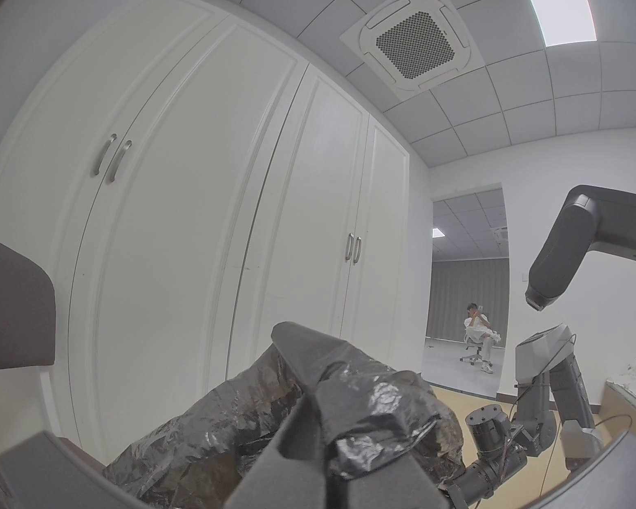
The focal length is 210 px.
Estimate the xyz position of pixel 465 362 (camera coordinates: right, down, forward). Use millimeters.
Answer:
(2714, 1989, 3068)

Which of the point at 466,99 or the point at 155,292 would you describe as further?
the point at 466,99

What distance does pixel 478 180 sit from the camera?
6.952ft

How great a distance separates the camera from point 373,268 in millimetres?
886

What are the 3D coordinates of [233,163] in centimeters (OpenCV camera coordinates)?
(-23.8, -25.5, 55.6)

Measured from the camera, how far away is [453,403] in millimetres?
1459

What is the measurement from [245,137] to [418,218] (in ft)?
7.573

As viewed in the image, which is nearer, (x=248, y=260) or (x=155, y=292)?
(x=155, y=292)

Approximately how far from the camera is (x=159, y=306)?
1.372 feet

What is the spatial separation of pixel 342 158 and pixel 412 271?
177.0cm

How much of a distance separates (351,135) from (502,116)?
2.076m

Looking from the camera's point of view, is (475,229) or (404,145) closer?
(404,145)

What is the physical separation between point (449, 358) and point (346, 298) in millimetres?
4130

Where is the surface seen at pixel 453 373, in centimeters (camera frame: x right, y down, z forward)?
(198.5, 174.6, 245.1)

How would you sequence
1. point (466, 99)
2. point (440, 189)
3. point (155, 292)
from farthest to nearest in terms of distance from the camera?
point (440, 189), point (466, 99), point (155, 292)

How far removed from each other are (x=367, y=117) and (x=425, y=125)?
1.653 meters

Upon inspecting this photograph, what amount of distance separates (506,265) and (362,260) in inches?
218.57

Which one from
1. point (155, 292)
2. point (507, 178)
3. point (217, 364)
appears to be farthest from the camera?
point (507, 178)

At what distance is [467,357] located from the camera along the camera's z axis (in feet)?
10.025

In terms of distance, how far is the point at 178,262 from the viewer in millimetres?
456

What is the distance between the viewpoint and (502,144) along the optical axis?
6.010 feet

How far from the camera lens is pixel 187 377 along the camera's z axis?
16.95 inches

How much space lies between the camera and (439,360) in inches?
129.60
